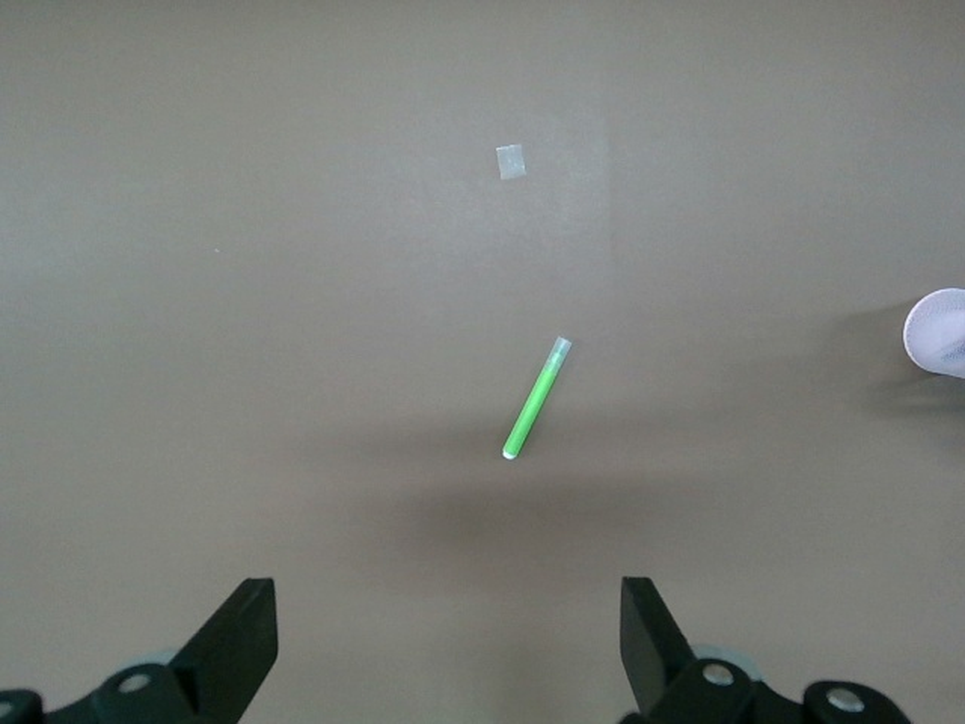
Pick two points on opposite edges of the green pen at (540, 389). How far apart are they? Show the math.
Actual size ≈ 13.0 cm
Edge pixels: (507, 457), (565, 340)
Size in pixels = √((565 − 507)² + (457 − 340)²) = 131 px
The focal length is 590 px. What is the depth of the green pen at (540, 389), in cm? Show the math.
Depth = focal length × actual size ÷ size in pixels = 590 × 13.0 ÷ 131 = 58.5 cm
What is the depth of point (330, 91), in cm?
54.9
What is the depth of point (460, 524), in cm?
60.1
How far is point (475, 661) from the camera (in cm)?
62.2
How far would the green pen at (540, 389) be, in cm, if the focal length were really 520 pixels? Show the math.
Depth = focal length × actual size ÷ size in pixels = 520 × 13.0 ÷ 131 = 51.6 cm
